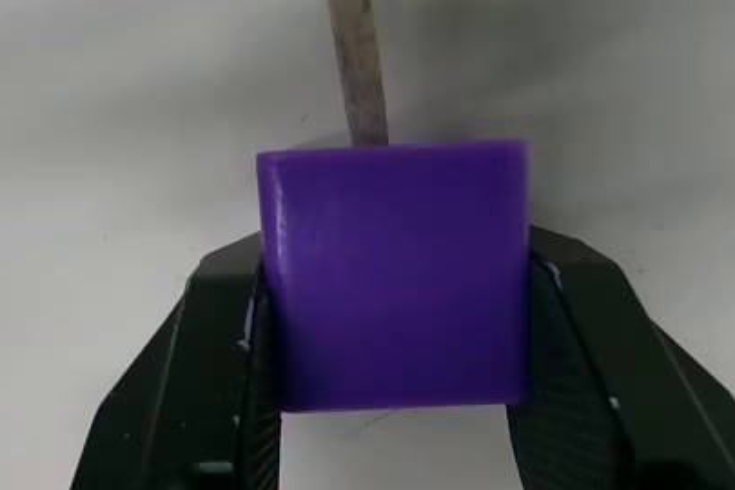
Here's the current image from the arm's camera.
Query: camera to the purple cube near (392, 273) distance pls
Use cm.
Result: 7.5 cm
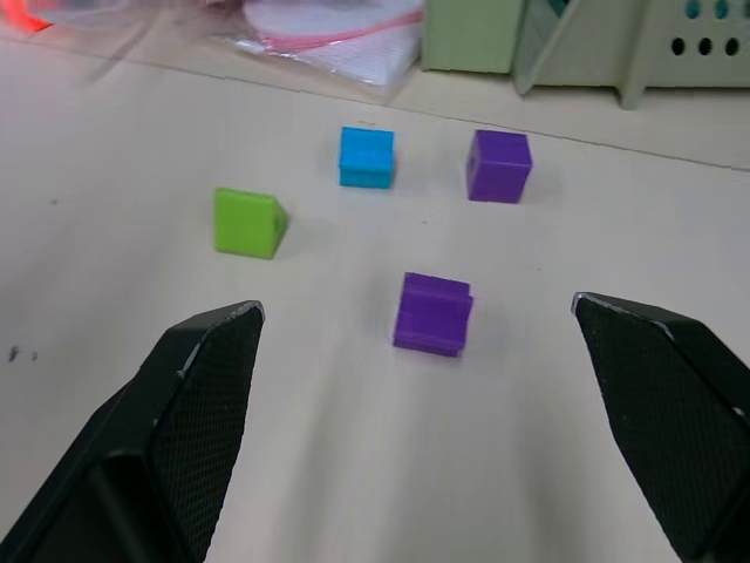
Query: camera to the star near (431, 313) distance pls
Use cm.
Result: 18.7 cm
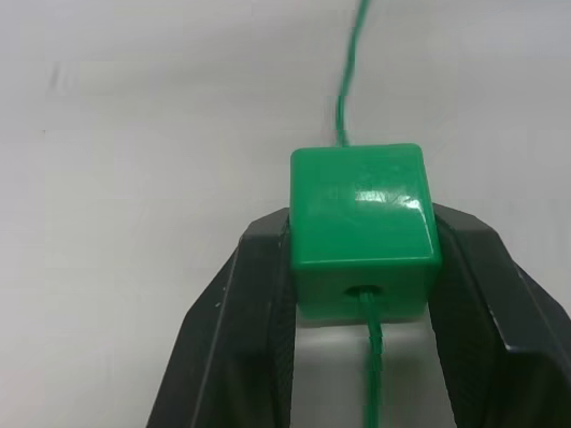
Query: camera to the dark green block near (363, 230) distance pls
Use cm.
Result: 7.9 cm
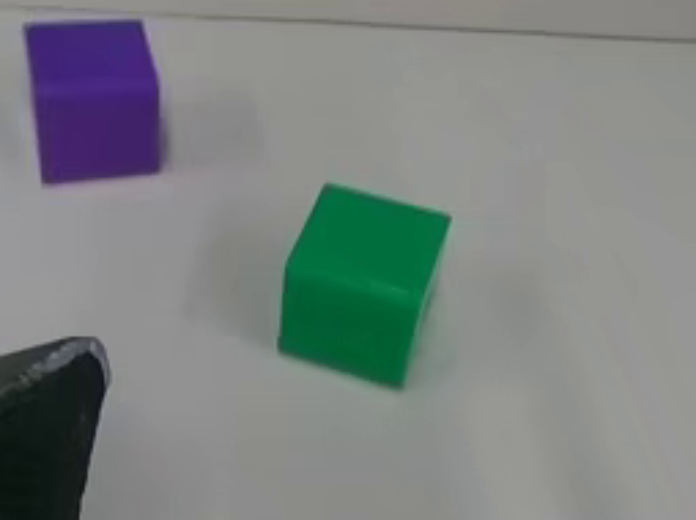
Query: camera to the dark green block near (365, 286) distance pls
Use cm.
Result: 20.9 cm
